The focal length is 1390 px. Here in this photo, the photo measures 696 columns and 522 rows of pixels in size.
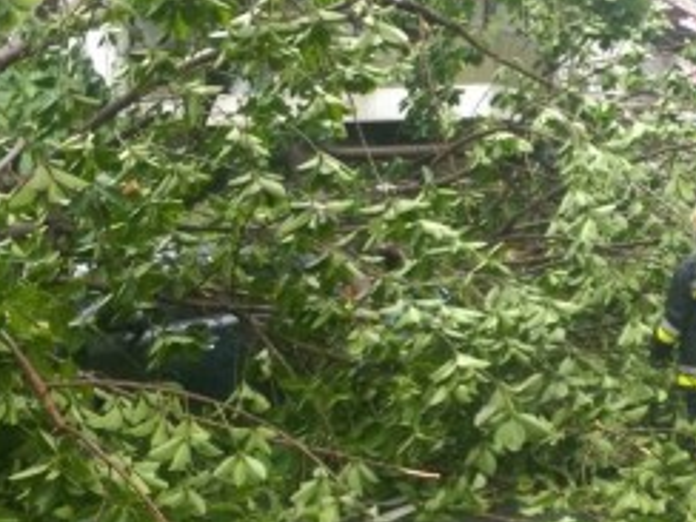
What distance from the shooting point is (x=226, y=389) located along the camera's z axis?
8.66 metres

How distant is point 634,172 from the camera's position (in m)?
7.86

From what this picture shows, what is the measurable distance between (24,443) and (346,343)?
1642 mm

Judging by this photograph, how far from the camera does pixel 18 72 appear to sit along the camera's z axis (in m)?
9.09

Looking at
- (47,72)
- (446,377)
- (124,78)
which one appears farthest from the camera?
(47,72)

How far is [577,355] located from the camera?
7631 mm

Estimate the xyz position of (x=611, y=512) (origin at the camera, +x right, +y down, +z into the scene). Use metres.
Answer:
(1.32, 1.26, 6.88)

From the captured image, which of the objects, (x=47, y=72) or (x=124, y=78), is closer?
(x=124, y=78)

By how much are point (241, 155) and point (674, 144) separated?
355 centimetres

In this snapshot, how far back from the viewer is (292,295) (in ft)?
22.6

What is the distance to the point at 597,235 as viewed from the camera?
22.9ft

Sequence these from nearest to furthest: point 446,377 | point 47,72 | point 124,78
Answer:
point 446,377, point 124,78, point 47,72

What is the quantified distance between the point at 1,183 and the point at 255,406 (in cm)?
151

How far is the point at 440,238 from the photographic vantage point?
6.33m

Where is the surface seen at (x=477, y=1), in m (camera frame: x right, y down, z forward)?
(0.98, -1.96, 10.63)

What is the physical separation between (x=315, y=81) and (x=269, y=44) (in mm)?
470

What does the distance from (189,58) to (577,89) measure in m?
3.16

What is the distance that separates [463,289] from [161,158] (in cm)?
157

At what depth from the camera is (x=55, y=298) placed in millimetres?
6103

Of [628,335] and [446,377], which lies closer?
[446,377]

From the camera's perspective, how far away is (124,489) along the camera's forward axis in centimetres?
555

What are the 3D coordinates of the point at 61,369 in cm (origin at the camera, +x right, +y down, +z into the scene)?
(-118, 46, 603)

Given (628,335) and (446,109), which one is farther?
(446,109)
